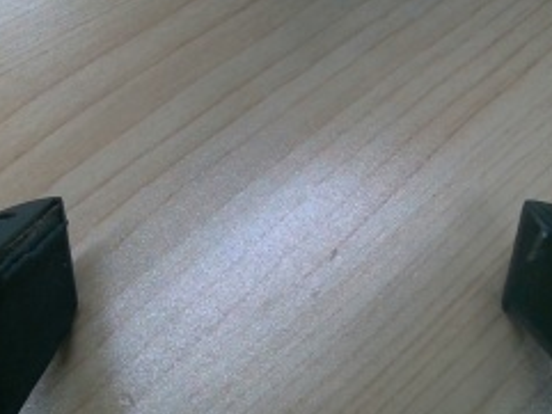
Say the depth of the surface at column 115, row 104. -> Depth: 119 mm.
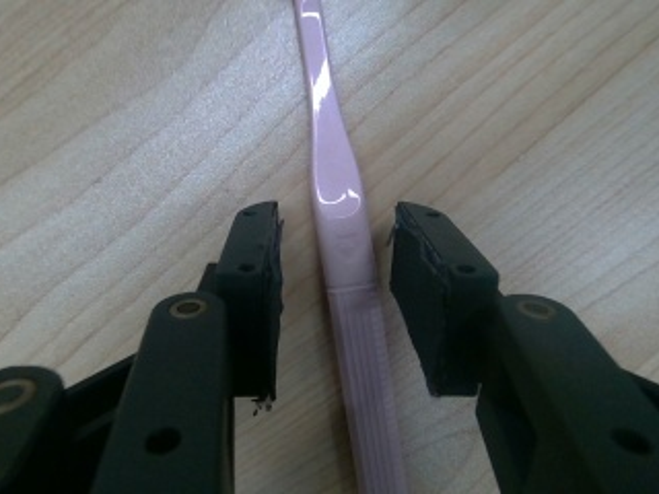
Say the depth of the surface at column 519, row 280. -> Depth: 121 mm.
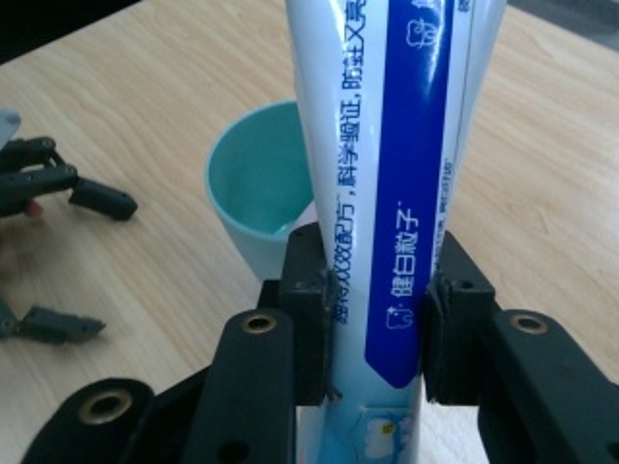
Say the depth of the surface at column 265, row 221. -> Depth: 259 mm.
